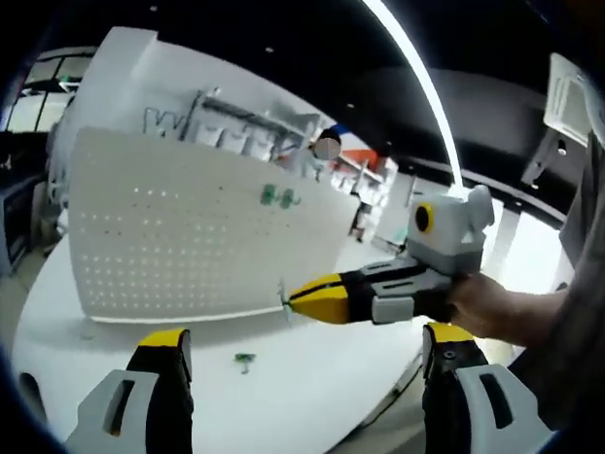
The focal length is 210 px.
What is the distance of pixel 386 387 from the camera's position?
34.3 centimetres

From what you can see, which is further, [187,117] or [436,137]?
[436,137]

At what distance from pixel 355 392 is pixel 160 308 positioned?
45.0 cm

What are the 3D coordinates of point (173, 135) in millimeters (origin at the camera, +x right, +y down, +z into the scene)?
(-1621, -1162, 2054)

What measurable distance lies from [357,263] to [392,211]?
169.30 inches

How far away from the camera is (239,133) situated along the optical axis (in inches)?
81.76

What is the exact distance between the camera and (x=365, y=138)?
403.7 cm

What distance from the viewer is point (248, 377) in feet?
1.00

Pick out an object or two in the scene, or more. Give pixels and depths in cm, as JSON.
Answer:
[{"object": "white counter", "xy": [312, 384], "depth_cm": 32.9}]

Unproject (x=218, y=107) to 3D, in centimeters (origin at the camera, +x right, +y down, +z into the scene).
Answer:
(-101.3, -144.8, 204.8)

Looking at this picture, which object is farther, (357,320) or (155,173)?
(155,173)

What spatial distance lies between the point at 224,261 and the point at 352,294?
1.076 feet

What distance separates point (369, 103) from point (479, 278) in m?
3.31

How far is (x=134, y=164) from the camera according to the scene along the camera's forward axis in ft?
0.78

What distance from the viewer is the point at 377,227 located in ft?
16.97

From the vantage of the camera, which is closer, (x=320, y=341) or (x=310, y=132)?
(x=320, y=341)

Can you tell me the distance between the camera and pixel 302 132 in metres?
2.64

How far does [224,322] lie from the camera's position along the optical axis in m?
0.43
